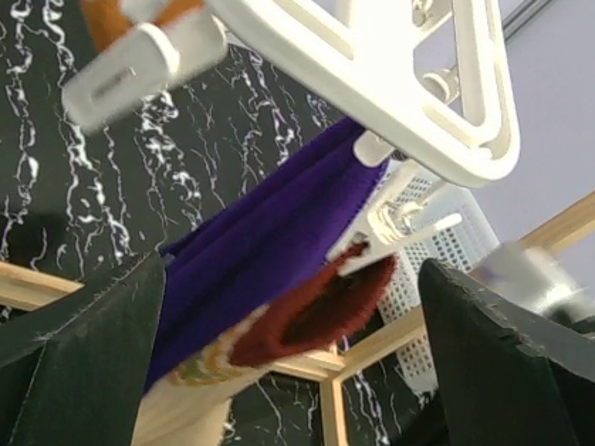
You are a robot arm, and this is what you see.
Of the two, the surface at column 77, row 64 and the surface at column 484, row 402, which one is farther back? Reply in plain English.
The surface at column 77, row 64, by depth.
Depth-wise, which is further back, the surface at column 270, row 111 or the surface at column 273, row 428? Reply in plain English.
The surface at column 270, row 111 lies farther out.
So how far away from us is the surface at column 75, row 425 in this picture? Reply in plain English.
It's 3.8 in away.
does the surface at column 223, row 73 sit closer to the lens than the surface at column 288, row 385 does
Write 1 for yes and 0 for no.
0
